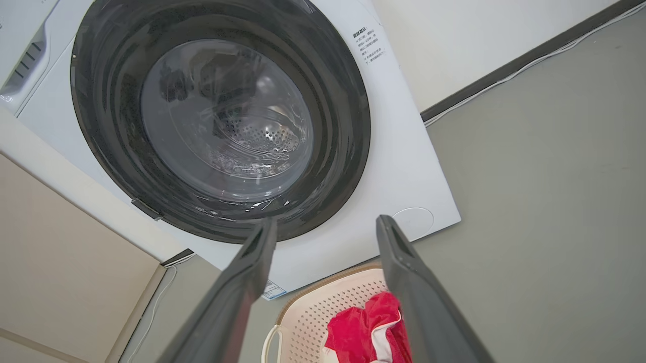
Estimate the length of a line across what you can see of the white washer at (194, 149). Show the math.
Actual size ≈ 72.0 cm
Edge pixels: (55, 149), (433, 149)
Size in pixels = 433 − 55 = 378 px
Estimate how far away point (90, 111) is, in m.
0.387
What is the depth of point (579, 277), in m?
0.371
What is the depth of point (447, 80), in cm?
76.8
